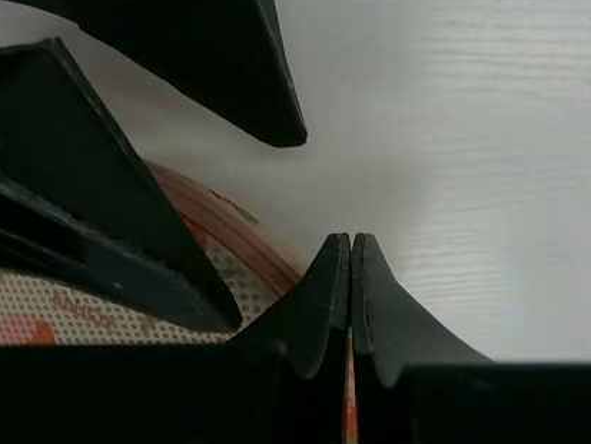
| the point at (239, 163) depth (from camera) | 24 centimeters |
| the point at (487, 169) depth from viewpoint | 23 centimeters |
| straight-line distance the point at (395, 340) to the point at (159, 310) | 7 centimeters |
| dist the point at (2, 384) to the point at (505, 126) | 21 centimeters |
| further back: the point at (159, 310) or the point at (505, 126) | the point at (505, 126) |
